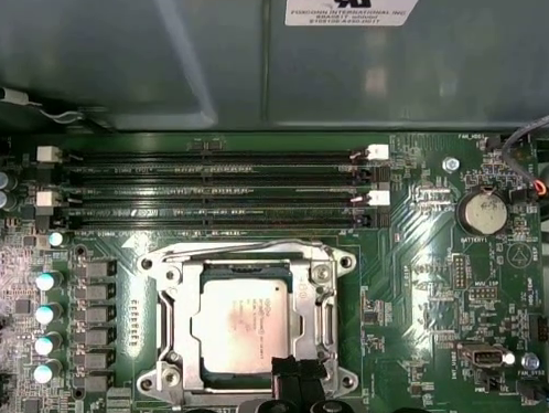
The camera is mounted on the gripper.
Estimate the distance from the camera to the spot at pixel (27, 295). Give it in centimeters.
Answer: approximately 20.3 centimetres
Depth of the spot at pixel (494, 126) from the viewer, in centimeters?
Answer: approximately 20.8 centimetres
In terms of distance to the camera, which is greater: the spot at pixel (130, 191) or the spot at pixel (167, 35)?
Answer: the spot at pixel (130, 191)
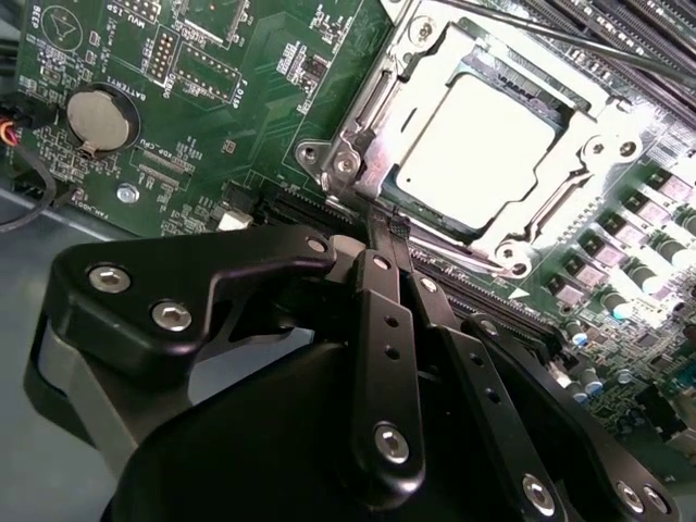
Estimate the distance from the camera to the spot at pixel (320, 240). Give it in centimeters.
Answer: approximately 11.5 centimetres
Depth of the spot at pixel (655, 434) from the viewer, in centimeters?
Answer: approximately 20.4 centimetres
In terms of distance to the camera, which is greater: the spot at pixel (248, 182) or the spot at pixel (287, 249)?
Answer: the spot at pixel (248, 182)
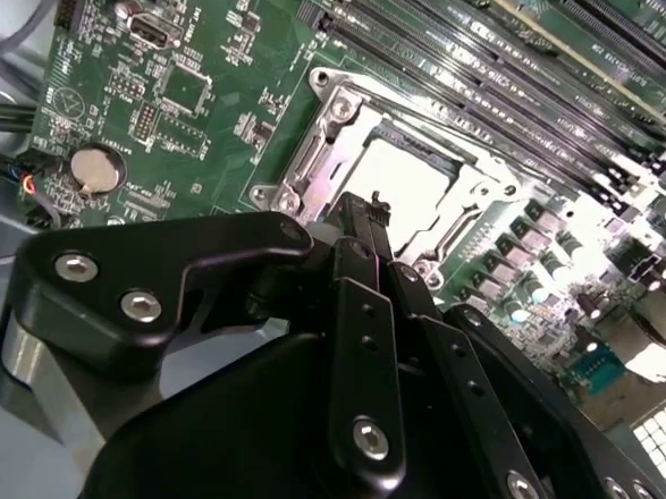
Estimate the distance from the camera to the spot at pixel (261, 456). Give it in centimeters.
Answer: approximately 6.2 centimetres
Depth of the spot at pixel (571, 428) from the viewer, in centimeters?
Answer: approximately 9.0 centimetres
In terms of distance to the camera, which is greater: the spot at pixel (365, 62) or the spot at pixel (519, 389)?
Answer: the spot at pixel (365, 62)
